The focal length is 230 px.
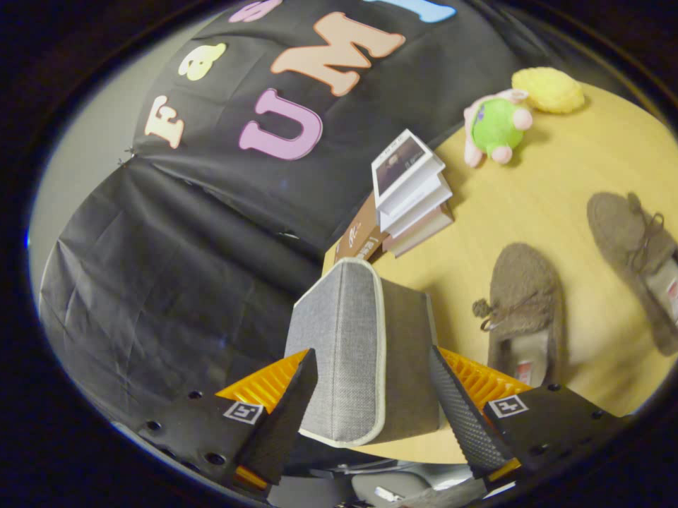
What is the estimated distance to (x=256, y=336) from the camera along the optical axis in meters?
0.779

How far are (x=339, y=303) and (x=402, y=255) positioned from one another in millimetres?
290

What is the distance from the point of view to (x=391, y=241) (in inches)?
19.69

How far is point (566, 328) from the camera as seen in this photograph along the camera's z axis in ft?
0.477

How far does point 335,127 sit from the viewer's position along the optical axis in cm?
72.2

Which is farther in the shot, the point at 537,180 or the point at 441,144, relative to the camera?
the point at 441,144

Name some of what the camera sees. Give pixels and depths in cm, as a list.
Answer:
- wooden table (552, 211): 22.1 cm
- grey storage box (357, 353): 21.2 cm

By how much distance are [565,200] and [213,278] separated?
102.9 cm

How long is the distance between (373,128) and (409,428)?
906mm

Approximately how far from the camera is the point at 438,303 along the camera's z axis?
0.347 metres

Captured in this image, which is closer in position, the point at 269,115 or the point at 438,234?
the point at 438,234

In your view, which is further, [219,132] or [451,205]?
[219,132]

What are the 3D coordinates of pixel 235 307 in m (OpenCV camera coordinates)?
(-0.399, 0.223, 0.799)

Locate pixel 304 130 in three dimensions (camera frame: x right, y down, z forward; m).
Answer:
(-0.145, -0.526, 0.744)

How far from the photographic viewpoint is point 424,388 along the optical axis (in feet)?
0.744

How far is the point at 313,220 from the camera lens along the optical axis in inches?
41.81

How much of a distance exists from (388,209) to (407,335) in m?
0.310

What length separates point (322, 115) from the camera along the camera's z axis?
2.250 ft
